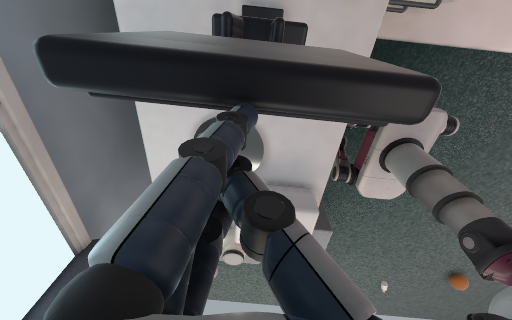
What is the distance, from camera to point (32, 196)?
690 millimetres

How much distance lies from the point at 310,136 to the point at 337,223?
5.317 feet

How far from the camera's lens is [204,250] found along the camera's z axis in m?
0.094

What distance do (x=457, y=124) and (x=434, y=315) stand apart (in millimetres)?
3427

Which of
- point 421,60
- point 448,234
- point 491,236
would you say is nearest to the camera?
point 491,236

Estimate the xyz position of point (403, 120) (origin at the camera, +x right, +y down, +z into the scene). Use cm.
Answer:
(9.5, -2.5, 13.5)

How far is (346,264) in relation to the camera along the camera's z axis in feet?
7.911

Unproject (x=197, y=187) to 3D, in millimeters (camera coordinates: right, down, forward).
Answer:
(-17, 8, 61)

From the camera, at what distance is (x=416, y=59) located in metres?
1.292

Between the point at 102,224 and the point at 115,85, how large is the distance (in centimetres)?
135.0

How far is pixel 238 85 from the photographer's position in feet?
0.415

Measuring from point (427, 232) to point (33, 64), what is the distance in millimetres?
3003

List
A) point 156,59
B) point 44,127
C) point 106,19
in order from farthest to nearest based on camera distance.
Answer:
point 106,19
point 44,127
point 156,59

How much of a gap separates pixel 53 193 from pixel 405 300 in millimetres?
3777

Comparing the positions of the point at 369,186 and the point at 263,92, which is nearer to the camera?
the point at 263,92

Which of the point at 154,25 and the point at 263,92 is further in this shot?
the point at 154,25

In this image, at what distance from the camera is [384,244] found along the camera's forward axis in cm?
220.3

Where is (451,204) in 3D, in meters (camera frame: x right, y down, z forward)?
(0.636, 0.145, 0.686)

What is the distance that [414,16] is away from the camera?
99.4cm

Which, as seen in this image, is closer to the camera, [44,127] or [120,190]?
[44,127]

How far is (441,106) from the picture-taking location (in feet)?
4.707

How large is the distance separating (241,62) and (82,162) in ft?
3.883

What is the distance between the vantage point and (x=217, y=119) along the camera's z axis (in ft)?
0.335
